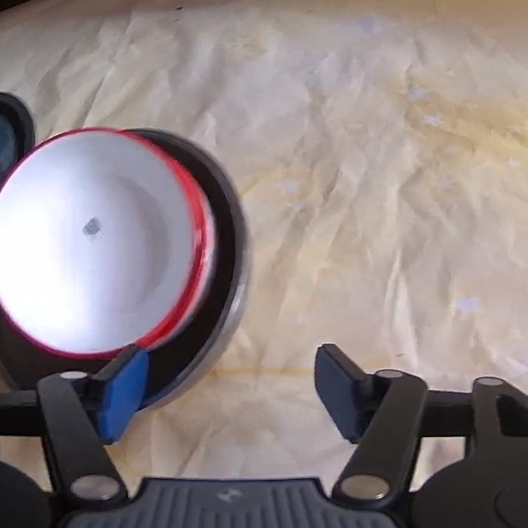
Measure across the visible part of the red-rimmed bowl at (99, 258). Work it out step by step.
Real span ≈ 8.0 cm
Opposite edges: (100, 128), (100, 357)
Span in pixels = 357 − 128 = 229 px
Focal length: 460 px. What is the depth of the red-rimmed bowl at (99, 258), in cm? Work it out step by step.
Depth = focal length × real span / span in pixels = 460 × 8.0 / 229 = 16.1 cm
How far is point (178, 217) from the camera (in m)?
0.156
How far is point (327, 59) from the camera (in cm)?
24.9
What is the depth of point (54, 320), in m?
0.160
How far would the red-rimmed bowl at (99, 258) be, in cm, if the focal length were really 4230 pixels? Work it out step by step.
Depth = focal length × real span / span in pixels = 4230 × 8.0 / 229 = 147.8 cm
